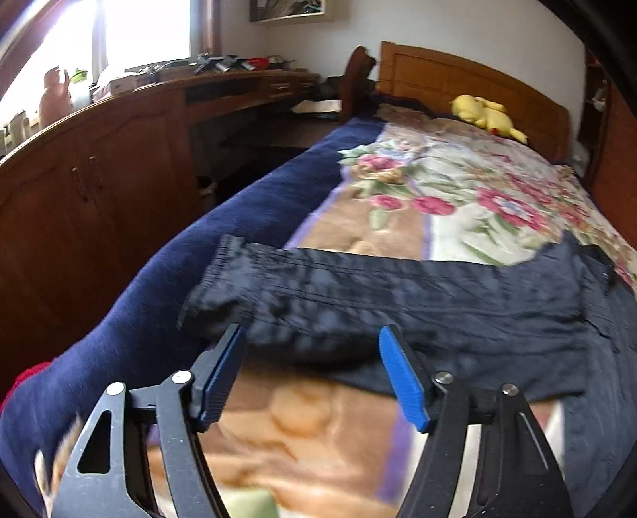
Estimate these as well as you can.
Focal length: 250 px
[request] is pixel (487, 171) further away than 30cm from cam
[reply] Yes.
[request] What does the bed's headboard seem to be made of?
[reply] The headboard seems to be made of wood.
[request] I want to know how far the floral blanket located at (458, 187) is from the camera. Answer in a sentence.
[reply] The distance between the lens and the floral blanket located at (458, 187) is 42cm.
[request] From where the camera stands, is the spot located at (222, 274) or pixel (163, 110) closer? Answer in a sentence.
[reply] Out of the spot located at (222, 274) and pixel (163, 110), closest to the camera is the spot located at (222, 274).
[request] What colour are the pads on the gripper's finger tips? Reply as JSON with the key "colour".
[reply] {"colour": "blue"}
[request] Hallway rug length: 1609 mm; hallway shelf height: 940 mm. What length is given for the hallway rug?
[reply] The hallway rug's length is given as 1609 mm.
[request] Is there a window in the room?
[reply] Yes, at the upper left.
